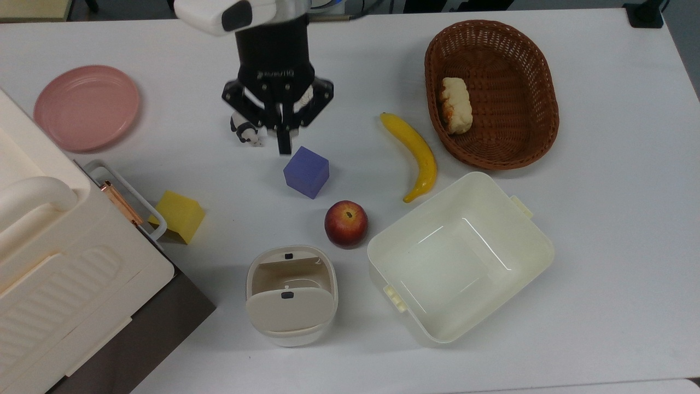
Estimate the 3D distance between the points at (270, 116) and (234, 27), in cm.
14.2
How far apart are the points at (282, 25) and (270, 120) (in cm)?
12.0
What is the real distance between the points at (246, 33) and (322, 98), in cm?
11.2
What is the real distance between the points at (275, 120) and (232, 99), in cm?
5.3
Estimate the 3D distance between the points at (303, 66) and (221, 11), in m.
0.123
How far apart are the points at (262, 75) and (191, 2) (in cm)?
11.6
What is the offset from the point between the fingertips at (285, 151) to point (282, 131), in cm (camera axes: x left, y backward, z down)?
0.1, 2.0, -2.3
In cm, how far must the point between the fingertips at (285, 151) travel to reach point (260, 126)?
5.4
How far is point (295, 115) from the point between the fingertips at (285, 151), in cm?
5.5
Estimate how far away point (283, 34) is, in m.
0.473
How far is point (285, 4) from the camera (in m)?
0.449
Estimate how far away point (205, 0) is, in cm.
42.4
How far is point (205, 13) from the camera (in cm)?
41.6
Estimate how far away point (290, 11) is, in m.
0.456
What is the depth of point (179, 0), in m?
0.436
